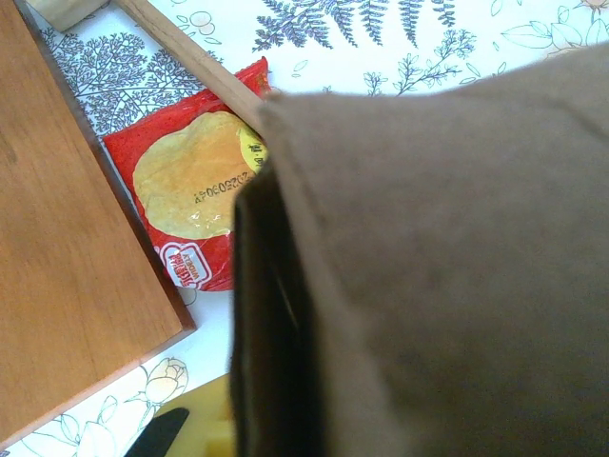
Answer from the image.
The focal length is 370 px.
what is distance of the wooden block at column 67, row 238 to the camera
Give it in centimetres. about 14.7 centimetres
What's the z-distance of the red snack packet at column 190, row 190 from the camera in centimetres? about 14.5 centimetres
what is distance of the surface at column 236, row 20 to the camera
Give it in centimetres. about 19.3 centimetres
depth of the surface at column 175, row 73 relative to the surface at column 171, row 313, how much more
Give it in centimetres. about 4.5 centimetres
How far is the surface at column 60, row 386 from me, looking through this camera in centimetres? about 13.4 centimetres
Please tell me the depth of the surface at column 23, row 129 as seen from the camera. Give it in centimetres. about 15.8 centimetres
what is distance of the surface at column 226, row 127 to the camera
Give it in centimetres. about 15.7 centimetres
